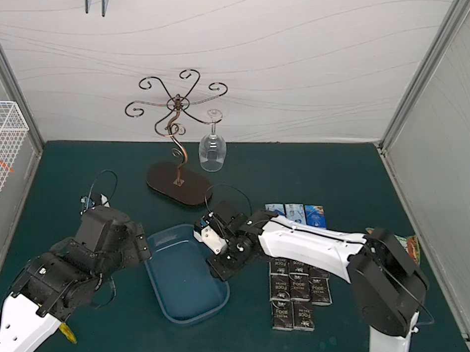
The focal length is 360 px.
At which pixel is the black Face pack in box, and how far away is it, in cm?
(282, 315), 85.3 cm
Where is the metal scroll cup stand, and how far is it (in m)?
(168, 181), 1.106 m
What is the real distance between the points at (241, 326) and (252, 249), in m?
0.29
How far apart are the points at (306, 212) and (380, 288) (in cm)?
54.9
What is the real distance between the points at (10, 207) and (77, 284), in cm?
74.5
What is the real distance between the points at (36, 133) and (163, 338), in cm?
77.8
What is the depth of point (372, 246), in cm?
54.0
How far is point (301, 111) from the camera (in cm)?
118.8
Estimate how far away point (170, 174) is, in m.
1.09
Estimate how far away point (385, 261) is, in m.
0.55
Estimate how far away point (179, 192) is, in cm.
110.3
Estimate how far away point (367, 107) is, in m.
1.17
